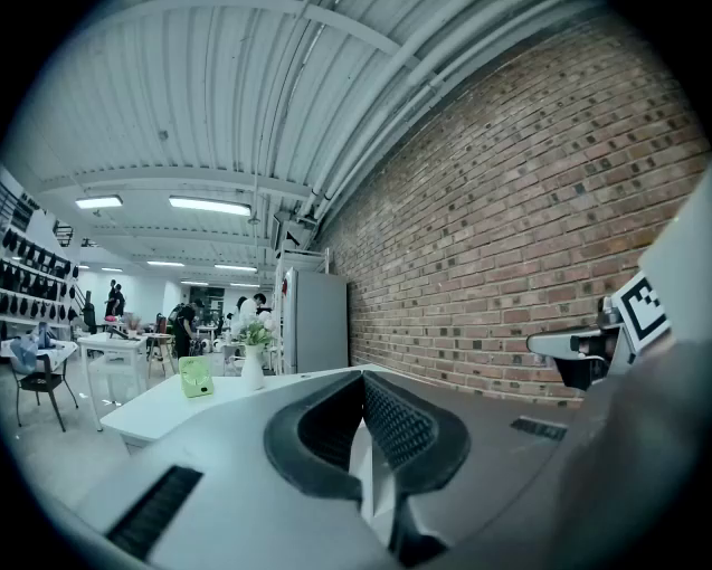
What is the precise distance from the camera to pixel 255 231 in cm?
307.7

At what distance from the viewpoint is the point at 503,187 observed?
21.43 inches

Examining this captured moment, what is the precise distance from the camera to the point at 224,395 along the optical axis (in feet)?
1.69

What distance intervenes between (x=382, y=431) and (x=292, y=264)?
2.22 meters

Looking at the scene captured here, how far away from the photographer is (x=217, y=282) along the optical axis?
11.456 ft

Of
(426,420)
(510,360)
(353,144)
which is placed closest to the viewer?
(426,420)

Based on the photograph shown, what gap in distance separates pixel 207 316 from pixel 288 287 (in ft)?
11.46

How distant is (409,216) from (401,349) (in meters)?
0.89

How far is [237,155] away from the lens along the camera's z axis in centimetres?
150.6

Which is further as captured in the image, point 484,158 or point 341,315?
point 341,315

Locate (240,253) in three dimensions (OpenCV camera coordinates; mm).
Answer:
(-2777, -774, 3619)

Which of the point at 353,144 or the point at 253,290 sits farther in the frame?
the point at 253,290

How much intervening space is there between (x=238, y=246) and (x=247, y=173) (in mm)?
2147

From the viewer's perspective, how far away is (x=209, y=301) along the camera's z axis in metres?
3.32

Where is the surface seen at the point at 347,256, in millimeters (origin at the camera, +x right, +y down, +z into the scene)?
(-99, -316, 1853)

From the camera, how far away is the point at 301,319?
4.561ft

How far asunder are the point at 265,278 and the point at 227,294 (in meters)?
1.02

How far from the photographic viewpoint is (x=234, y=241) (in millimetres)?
3219

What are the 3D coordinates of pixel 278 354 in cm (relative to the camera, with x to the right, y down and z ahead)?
(-86.1, 77.6, 171.5)

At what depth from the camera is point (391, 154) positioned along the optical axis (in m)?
1.26

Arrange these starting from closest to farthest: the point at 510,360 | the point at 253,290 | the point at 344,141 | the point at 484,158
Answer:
the point at 510,360 < the point at 484,158 < the point at 344,141 < the point at 253,290

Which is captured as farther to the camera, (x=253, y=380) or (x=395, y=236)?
(x=395, y=236)

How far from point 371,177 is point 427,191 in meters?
0.82
